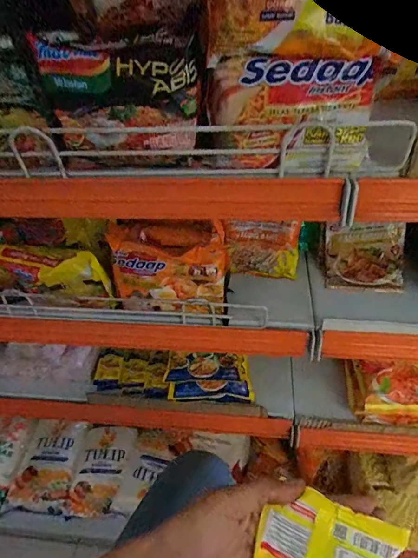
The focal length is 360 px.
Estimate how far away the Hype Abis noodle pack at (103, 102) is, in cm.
30.1
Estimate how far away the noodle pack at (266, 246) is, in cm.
50.8
